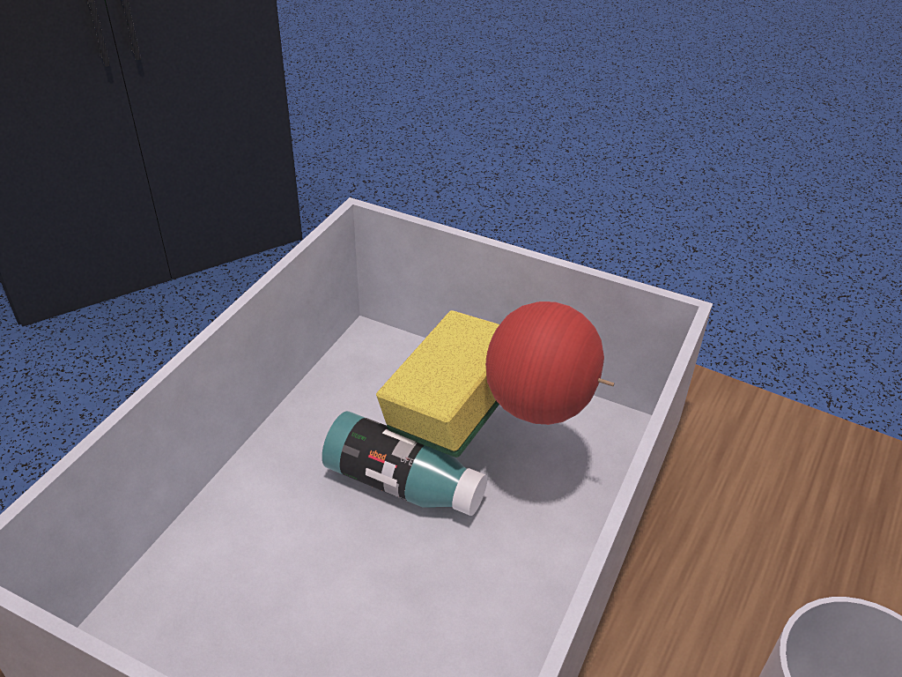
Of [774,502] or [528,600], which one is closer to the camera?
[528,600]

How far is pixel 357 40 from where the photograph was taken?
10.425 feet

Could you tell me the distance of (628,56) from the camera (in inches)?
122.70

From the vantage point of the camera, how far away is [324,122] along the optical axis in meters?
2.685

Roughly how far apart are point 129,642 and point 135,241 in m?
1.562

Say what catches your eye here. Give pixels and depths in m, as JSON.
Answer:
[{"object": "sponge", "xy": [442, 386], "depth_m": 0.583}]

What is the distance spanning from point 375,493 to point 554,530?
0.131 m

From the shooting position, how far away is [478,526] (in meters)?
0.606

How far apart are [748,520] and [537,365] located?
216mm

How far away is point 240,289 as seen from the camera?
2046 mm

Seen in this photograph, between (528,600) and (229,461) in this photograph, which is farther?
(229,461)

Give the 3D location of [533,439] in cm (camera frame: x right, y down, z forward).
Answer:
(6.4, 7.8, 66.9)

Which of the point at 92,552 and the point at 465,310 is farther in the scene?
the point at 465,310

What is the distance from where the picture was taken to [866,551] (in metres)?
0.601

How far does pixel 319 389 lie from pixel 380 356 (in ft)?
0.205

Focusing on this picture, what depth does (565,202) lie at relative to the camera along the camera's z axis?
7.769 ft

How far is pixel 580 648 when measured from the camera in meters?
0.480

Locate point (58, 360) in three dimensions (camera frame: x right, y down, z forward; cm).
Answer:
(-84.0, 4.8, 184.6)
